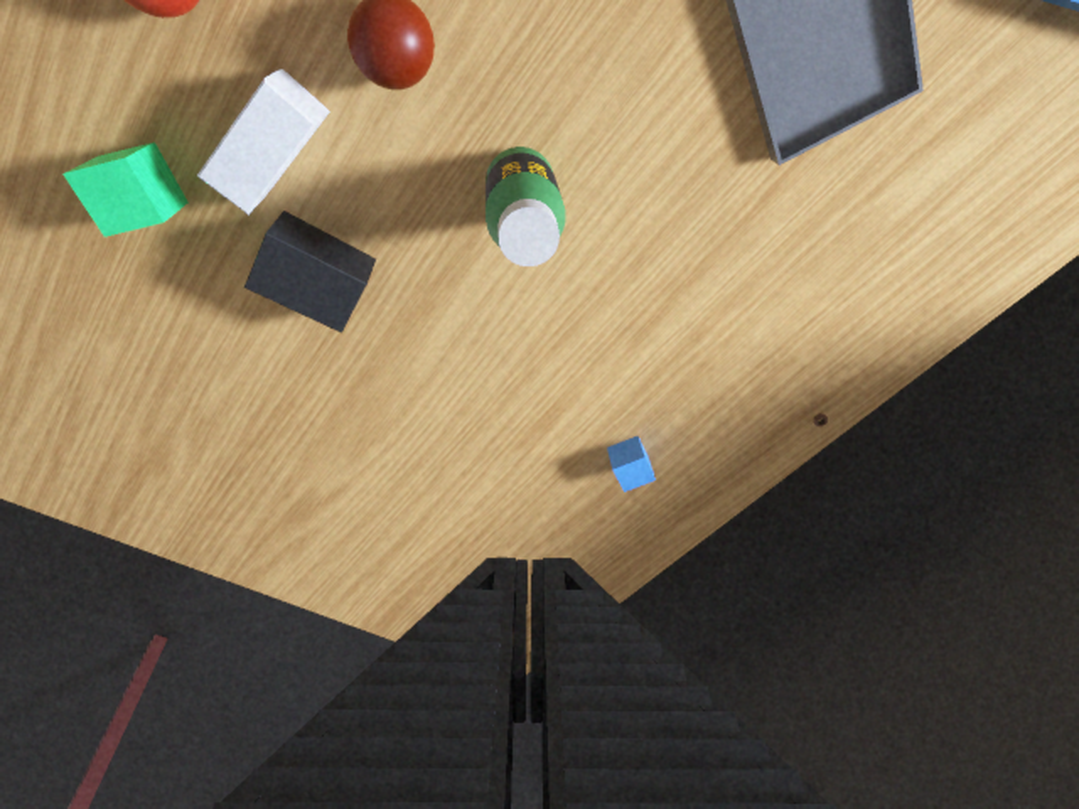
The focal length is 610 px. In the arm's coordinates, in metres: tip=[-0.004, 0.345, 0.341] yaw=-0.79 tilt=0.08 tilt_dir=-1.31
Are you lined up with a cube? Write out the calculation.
Cube: pixel (127, 189)
Spot straight below the gripper: (496, 138)
Offset right in the picture ≈ -0.199 m
Offset up in the picture ≈ -0.017 m
Picture right, in the arm's axes = (cos(yaw), sin(yaw)) = (cos(-0.79), sin(-0.79)) = (0.704, -0.710)
Picture up, in the arm's axes = (-sin(yaw), cos(yaw)) = (0.710, 0.704)
Move = offset right × picture right + offset up × picture up = -0.199 × (0.704, -0.710) + (-0.017) × (0.710, 0.704) = (-0.152, 0.129) m
New position = tip + move = (-0.004, 0.345) + (-0.152, 0.129) = (-0.156, 0.474) m
Length of the move = √((-0.152)² + 0.129²) = 0.199 m
Lined up (within 0.02 m)? 0.199 ≥ 0.02, so no
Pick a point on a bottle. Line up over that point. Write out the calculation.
Bottle: pixel (523, 206)
Spot straight below the gripper: (496, 138)
Offset right in the picture ≈ 0.011 m
Offset up in the picture ≈ -0.011 m
Picture right, in the arm's axes = (cos(yaw), sin(yaw)) = (cos(-0.79), sin(-0.79)) = (0.704, -0.710)
Picture up, in the arm's axes = (-sin(yaw), cos(yaw)) = (0.710, 0.704)
Move = offset right × picture right + offset up × picture up = 0.011 × (0.704, -0.710) + (-0.011) × (0.710, 0.704) = (0.000, -0.016) m
New position = tip + move = (-0.004, 0.345) + (0.000, -0.016) = (-0.004, 0.329) m
Length of the move = √(0.000² + (-0.016)²) = 0.016 m
Lined up to begin with (within 0.02 m)? 0.016 < 0.02, so yes
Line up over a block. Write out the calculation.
Block: pixel (263, 140)
Spot straight below the gripper: (496, 138)
Offset right in the picture ≈ -0.121 m
Offset up in the picture ≈ 0.007 m
Picture right, in the arm's axes = (cos(yaw), sin(yaw)) = (cos(-0.79), sin(-0.79)) = (0.704, -0.710)
Picture up, in the arm's axes = (-sin(yaw), cos(yaw)) = (0.710, 0.704)
Move = offset right × picture right + offset up × picture up = -0.121 × (0.704, -0.710) + 0.007 × (0.710, 0.704) = (-0.080, 0.091) m
New position = tip + move = (-0.004, 0.345) + (-0.080, 0.091) = (-0.084, 0.436) m
Length of the move = √((-0.080)² + 0.091²) = 0.121 m
Lined up to begin with (within 0.02 m)? 0.121 ≥ 0.02, so no
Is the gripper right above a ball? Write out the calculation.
Ball: pixel (391, 42)
Spot straight below the gripper: (496, 138)
Offset right in the picture ≈ -0.048 m
Offset up in the picture ≈ 0.052 m
Picture right, in the arm's axes = (cos(yaw), sin(yaw)) = (cos(-0.79), sin(-0.79)) = (0.704, -0.710)
Picture up, in the arm's axes = (-sin(yaw), cos(yaw)) = (0.710, 0.704)
Move = offset right × picture right + offset up × picture up = -0.048 × (0.704, -0.710) + 0.052 × (0.710, 0.704) = (0.003, 0.071) m
New position = tip + move = (-0.004, 0.345) + (0.003, 0.071) = (-0.001, 0.416) m
Length of the move = √(0.003² + 0.071²) = 0.071 m
Lined up (within 0.02 m)? 0.071 ≥ 0.02, so no
